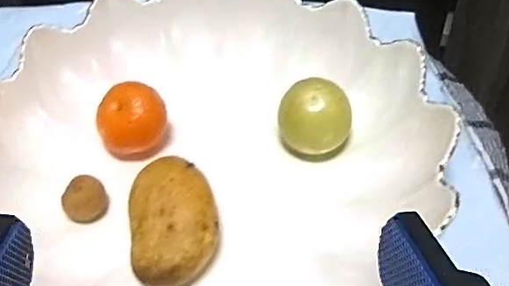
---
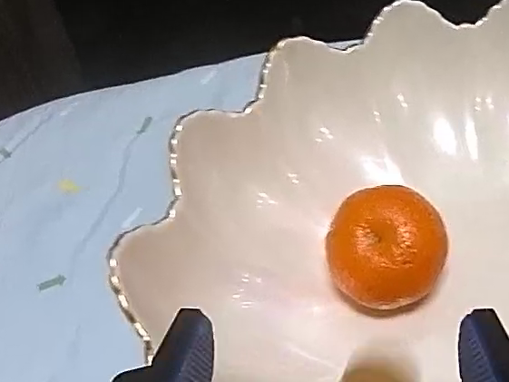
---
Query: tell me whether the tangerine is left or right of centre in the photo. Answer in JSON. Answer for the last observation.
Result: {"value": "right"}
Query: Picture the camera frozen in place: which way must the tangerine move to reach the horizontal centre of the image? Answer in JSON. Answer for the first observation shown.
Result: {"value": "right"}
